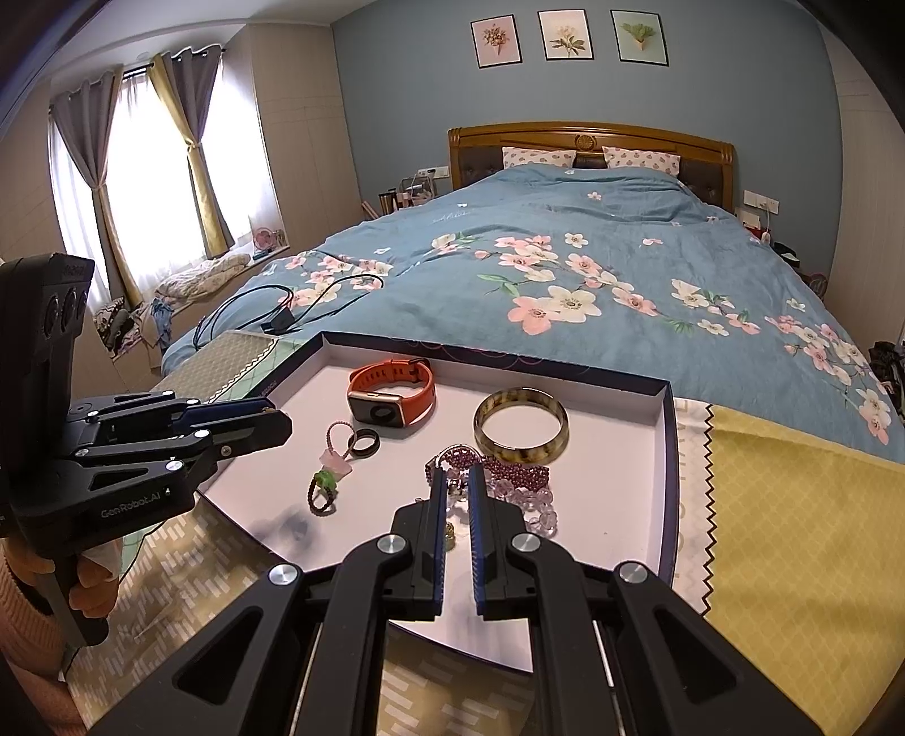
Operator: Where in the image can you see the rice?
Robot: not in view
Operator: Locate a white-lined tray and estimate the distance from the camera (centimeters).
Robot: (622, 509), 16.9 centimetres
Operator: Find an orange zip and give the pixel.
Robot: not found
